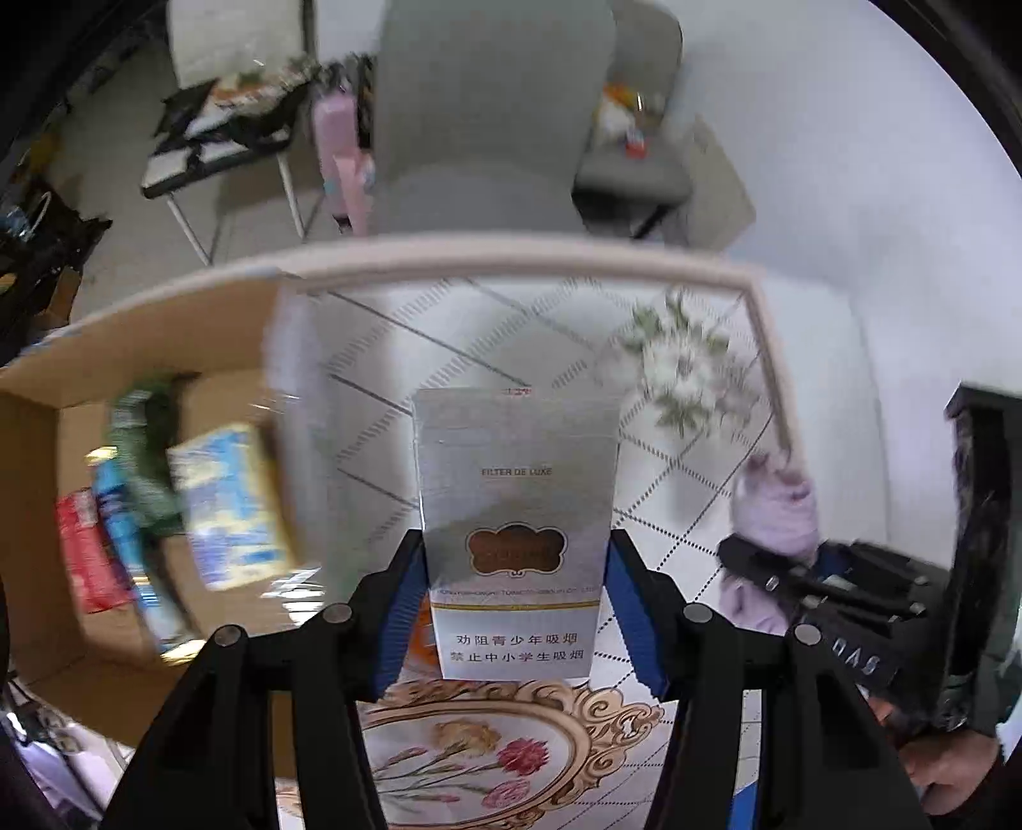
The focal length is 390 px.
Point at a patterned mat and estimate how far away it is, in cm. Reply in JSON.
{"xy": [543, 332], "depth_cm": 29.9}
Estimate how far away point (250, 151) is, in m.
0.53
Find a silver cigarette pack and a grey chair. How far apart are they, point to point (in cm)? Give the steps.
Silver cigarette pack: pixel (515, 511), depth ≈ 10.2 cm
Grey chair: pixel (492, 115), depth ≈ 50.8 cm
Difference in the image plane ≈ 56.9 cm
Depth difference = 50.8 − 10.2 = 40.6 cm
Straight-line distance = √(difference in the image plane² + depth difference²) = √(56.9² + 40.6²) = 69.9 cm
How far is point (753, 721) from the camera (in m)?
0.30
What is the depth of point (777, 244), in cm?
61.8
